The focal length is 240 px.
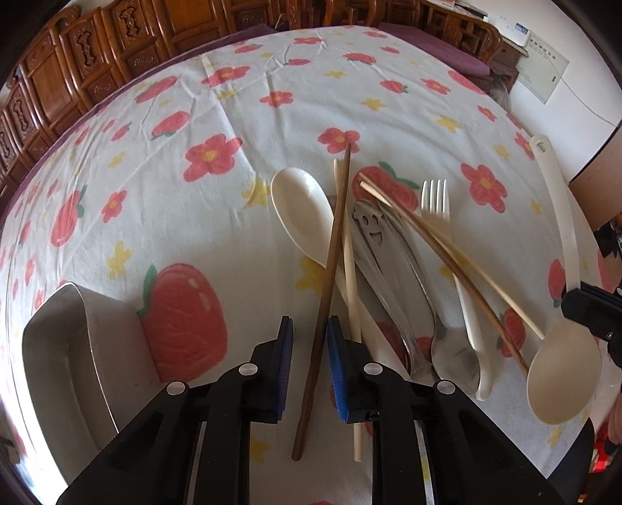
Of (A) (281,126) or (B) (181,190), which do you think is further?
(A) (281,126)

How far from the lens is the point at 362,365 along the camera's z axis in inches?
3.23

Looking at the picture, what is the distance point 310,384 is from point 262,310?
49mm

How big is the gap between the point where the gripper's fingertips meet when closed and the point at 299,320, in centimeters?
0.7

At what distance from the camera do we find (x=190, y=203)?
16.0cm

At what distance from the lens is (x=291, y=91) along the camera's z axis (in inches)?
8.23

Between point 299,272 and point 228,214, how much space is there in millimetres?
65

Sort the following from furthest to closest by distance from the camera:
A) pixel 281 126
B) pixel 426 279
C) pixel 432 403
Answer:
pixel 281 126, pixel 426 279, pixel 432 403

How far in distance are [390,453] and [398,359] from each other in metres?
0.074

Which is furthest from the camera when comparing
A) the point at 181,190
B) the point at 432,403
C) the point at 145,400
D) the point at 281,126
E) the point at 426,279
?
the point at 281,126

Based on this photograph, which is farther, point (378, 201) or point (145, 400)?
point (378, 201)

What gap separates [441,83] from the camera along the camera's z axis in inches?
9.16

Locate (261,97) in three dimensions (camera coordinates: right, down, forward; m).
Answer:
(-0.053, -0.178, 0.206)

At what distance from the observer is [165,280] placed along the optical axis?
0.459 ft

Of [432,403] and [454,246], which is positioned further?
[454,246]

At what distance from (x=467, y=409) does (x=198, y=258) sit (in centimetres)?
16.2

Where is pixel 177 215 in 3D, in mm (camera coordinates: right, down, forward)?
(-100, -37, 157)

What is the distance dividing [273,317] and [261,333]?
11 mm

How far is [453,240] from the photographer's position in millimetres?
147

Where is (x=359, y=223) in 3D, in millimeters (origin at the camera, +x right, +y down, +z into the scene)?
(31, -26, 150)

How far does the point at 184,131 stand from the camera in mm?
192

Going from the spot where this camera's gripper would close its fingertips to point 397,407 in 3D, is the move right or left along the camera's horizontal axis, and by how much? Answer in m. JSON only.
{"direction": "right", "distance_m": 0.026}

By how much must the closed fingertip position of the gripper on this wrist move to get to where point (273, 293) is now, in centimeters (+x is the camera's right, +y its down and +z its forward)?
(-2.1, -1.8, 0.6)

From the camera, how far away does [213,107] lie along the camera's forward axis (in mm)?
205

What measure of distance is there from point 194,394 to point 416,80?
0.380 m

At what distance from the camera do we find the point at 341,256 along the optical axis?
138mm

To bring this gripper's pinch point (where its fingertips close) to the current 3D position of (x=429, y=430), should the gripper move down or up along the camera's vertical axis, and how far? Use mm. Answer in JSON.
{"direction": "down", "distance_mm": 21}
